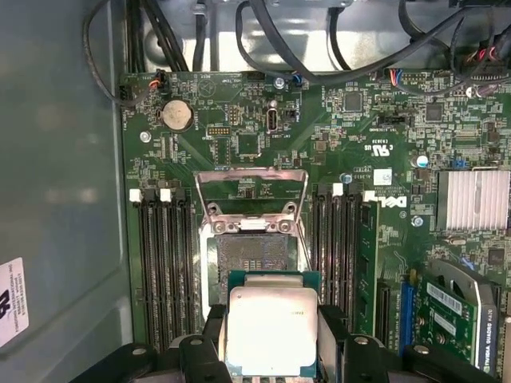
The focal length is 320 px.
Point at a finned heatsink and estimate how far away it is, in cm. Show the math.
Position in the image: (473, 197)
Edges: (472, 230), (474, 171)
Size in pixels = sqrt((474 - 472)^2 + (230 - 171)^2) = 59 px
Physical size ≈ 4.3 cm
Distance = focal length * physical size / size in pixels = 320 * 4.3 / 59 = 23.3 cm
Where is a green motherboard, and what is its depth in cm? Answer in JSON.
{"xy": [354, 143], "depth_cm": 22.8}
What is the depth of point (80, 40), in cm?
17.6
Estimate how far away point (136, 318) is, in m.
0.239
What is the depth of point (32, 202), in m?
0.135
